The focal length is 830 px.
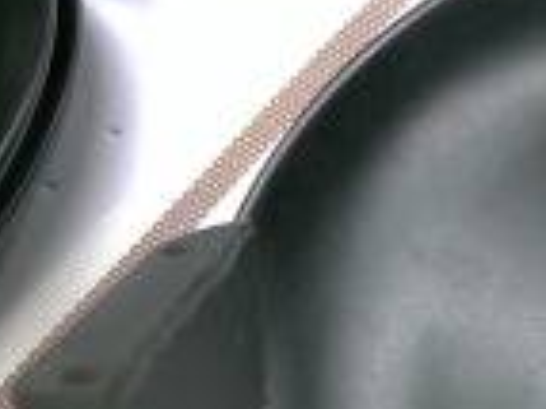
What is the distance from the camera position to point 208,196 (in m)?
0.224

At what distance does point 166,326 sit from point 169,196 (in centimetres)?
15.0

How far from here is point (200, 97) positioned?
24.5 cm

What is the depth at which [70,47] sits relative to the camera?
23.3 centimetres

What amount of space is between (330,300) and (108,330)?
9.7 centimetres

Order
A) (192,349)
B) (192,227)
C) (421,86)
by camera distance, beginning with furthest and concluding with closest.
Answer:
(192,227)
(421,86)
(192,349)

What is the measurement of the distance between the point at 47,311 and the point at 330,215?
8.4cm

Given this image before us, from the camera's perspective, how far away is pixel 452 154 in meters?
0.184

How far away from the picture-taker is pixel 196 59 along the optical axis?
25.5cm

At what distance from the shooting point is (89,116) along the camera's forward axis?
10.19 inches

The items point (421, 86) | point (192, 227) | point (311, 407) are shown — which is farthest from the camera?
point (192, 227)

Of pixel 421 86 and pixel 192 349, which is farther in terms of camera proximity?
pixel 421 86

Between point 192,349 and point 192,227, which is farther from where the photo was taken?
point 192,227

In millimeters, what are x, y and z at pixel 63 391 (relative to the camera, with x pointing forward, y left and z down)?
(72, 16, 15)

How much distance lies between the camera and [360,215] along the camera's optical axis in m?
0.182

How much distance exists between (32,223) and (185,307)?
0.168 metres

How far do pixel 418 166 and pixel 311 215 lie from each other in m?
0.027

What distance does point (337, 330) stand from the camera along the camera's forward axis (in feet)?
0.563

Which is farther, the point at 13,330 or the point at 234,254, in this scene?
the point at 13,330

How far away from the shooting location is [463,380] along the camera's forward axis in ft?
0.524

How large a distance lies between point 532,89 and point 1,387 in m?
0.144

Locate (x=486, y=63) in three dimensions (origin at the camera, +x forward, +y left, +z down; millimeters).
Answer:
(188, -49, -33)

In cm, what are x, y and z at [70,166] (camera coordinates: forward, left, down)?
(25.1, 5.4, -1.1)
